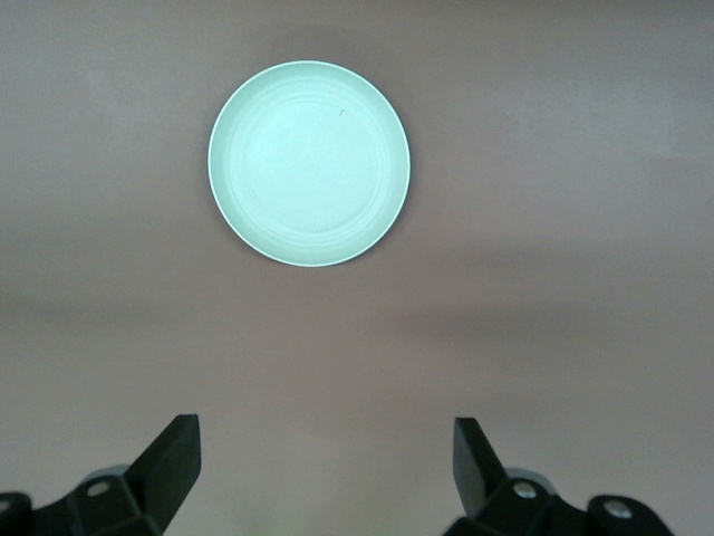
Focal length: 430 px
Tell me which of the point at (275, 511) and the point at (348, 136) sits nearer to the lens. Tell me briefly.
the point at (348, 136)
Quick one: depth of the green plate at (309, 162)? Roughly is fine. Answer in a sentence.
Its depth is about 0.50 m.
For the point at (242, 99) and the point at (665, 470), which is farther from the camera? Answer in a sentence.
The point at (665, 470) is more distant.
Are the camera and the point at (331, 69) separated by more than 0.23 m? Yes or no?
yes
Estimate the distance from the camera to the point at (172, 247). Roughly is fine. Tell me briefly.
Around 0.52 m.
What's the depth of the point at (605, 336) in this frame? Roughly is fine. Tell me briefly.
Looks like 0.58 m.
